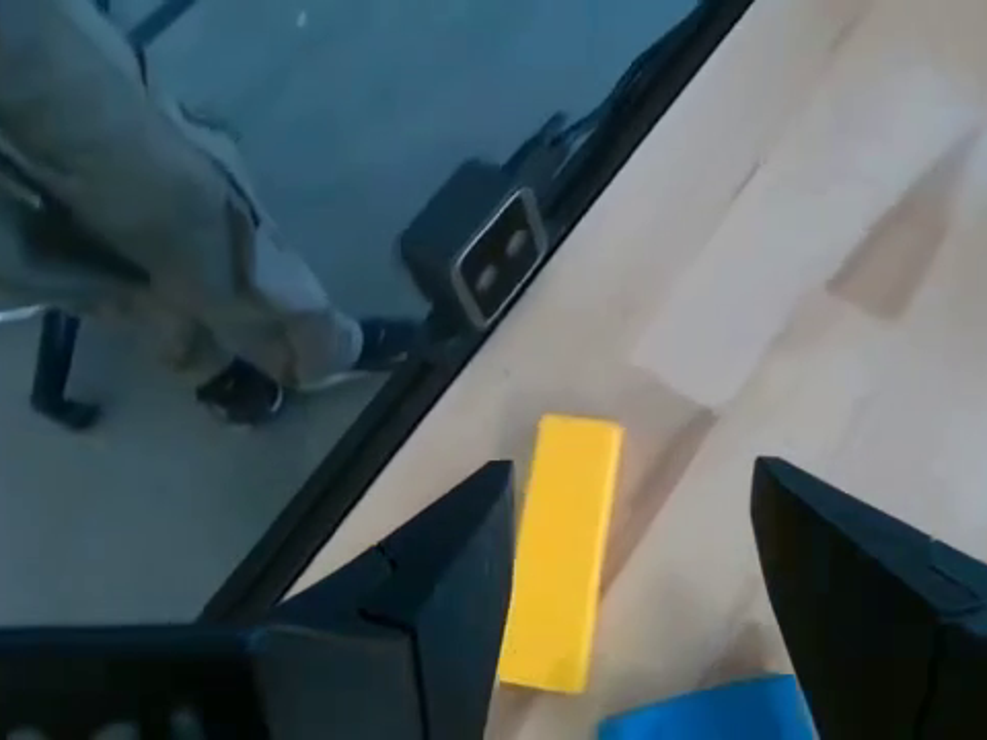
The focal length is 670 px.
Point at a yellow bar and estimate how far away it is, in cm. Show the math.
Position in the image: (558, 549)
Edges: (539, 688), (579, 418)
Apparent span = √((579 - 539)² + (688 - 418)²) = 273 px
True span ≈ 9.0 cm
Distance = focal length · true span / apparent span = 670 · 9.0 / 273 = 22.1 cm
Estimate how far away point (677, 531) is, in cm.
23.6
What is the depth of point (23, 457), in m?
0.997
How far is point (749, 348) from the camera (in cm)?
26.0
